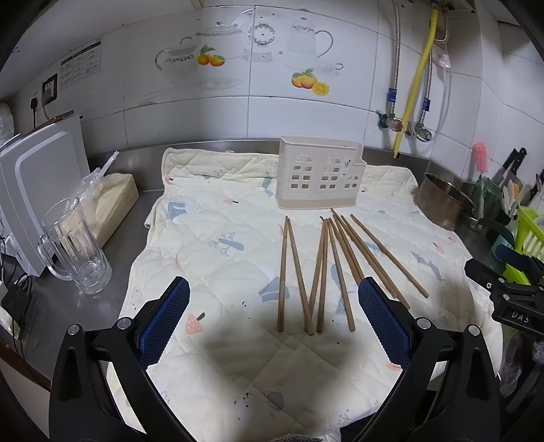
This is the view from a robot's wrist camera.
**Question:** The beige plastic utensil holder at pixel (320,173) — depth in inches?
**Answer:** 16.0

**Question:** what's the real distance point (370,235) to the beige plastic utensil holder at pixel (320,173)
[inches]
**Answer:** 6.2

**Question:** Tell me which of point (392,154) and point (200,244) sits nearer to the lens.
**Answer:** point (200,244)

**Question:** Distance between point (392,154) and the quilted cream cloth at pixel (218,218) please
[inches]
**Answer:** 21.3

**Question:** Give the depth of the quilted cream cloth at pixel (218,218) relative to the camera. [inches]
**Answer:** 15.5

